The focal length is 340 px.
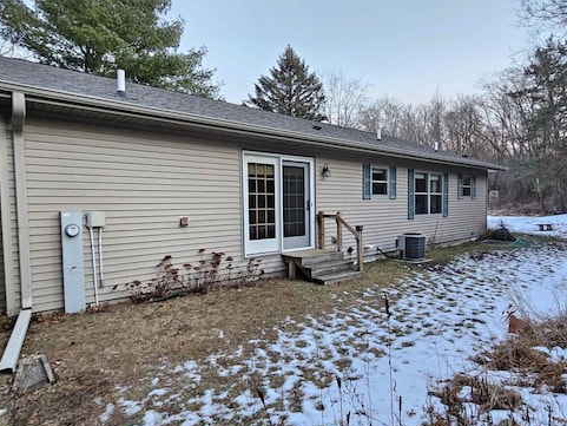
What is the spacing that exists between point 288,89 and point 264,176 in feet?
59.0

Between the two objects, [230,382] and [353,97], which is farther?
[353,97]

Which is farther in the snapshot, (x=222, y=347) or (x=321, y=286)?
(x=321, y=286)

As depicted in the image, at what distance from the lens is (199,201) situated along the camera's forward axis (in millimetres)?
5784

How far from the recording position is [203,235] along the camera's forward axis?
19.1ft

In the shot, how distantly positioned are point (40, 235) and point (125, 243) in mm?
993

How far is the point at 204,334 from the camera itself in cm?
389

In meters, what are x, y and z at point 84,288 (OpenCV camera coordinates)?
(-2.66, 1.01, 4.71)

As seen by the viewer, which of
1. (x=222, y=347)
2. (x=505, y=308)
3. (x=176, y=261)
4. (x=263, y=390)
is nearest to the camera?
(x=263, y=390)

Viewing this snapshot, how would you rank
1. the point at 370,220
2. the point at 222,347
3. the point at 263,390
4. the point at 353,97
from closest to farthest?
the point at 263,390, the point at 222,347, the point at 370,220, the point at 353,97

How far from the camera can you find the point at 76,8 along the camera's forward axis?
37.1ft

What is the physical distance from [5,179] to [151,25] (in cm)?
1043

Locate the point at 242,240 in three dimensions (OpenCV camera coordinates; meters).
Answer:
(-0.73, 0.50, 6.22)

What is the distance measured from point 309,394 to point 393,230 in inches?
272

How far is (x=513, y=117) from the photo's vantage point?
25.9 meters

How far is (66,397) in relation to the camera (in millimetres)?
2720

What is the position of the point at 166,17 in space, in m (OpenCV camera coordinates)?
(-4.34, -7.36, 13.10)

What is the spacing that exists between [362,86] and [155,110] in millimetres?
22956

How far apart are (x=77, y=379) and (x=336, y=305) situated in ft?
10.4

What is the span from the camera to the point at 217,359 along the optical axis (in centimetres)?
329

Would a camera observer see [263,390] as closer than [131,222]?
Yes

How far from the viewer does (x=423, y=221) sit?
9772 mm

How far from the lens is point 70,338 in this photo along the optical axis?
383 centimetres
